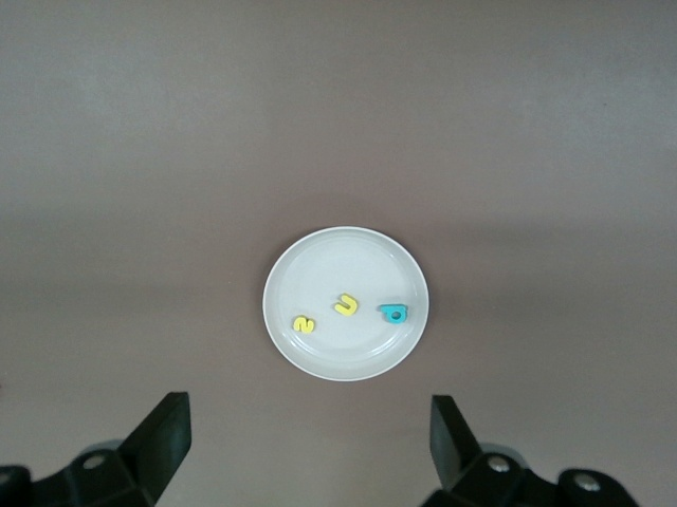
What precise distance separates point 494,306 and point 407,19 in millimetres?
350

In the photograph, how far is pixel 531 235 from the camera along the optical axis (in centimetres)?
49.4

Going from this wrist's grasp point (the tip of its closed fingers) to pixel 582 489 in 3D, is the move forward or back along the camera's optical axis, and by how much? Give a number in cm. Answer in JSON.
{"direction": "back", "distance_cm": 7.1}

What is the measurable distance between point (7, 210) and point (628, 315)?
0.776 meters

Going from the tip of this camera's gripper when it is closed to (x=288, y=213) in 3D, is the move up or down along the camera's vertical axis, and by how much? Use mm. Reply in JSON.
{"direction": "up", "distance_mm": 109}

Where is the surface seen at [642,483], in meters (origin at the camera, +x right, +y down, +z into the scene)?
(0.435, 0.330, 0.587)

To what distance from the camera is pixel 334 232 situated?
47.3 cm

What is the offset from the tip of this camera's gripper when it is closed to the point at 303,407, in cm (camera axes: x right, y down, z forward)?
(-4.1, 14.6, 38.8)

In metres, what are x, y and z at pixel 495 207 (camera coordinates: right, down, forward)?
(0.183, -0.057, 0.485)

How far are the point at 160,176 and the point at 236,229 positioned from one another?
0.344ft

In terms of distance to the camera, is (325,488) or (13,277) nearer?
(13,277)

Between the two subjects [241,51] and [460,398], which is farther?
[460,398]

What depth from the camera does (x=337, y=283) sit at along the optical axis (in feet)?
1.651

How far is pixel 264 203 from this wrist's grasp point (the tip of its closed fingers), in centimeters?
34.8

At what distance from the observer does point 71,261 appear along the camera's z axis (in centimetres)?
49.6

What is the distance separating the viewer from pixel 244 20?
430 mm

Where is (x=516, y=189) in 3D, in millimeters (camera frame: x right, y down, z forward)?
(206, -77, 480)

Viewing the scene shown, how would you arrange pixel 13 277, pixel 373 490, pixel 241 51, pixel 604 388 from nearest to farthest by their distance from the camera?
pixel 241 51 → pixel 13 277 → pixel 604 388 → pixel 373 490

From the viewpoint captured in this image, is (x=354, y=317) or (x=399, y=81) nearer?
(x=399, y=81)

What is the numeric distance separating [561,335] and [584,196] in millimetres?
179

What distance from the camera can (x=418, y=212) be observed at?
486 mm

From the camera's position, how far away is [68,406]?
1.794ft

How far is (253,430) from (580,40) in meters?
0.619

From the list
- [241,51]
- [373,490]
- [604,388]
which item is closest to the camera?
[241,51]

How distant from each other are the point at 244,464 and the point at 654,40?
0.723 m

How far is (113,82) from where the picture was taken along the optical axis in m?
0.444

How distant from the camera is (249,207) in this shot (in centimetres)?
48.2
